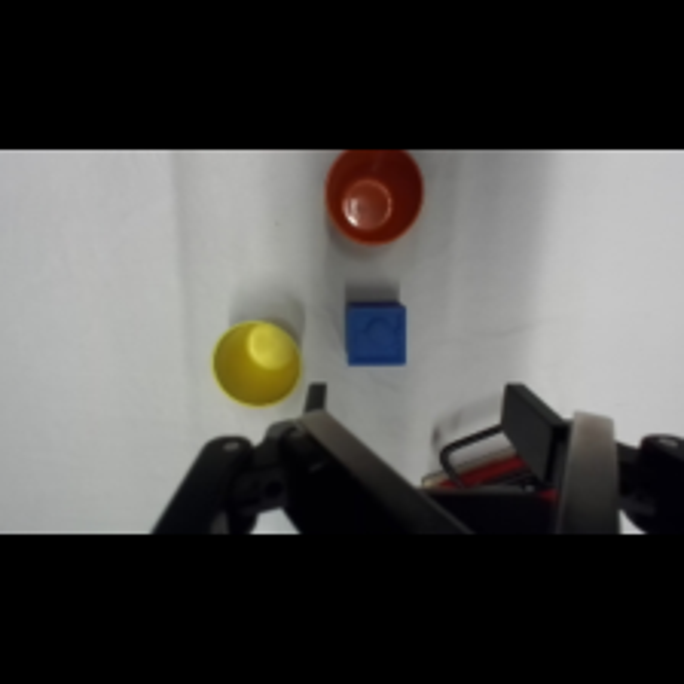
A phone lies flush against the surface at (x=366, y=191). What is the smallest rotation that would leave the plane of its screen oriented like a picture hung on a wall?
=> 85°
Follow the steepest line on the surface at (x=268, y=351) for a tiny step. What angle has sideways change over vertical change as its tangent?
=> 87°
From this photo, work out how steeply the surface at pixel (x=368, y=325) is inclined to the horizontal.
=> 2°
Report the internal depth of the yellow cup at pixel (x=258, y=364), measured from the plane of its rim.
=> 7.1 centimetres
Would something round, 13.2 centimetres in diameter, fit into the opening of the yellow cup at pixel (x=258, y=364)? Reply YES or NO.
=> NO
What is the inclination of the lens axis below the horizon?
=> 78°
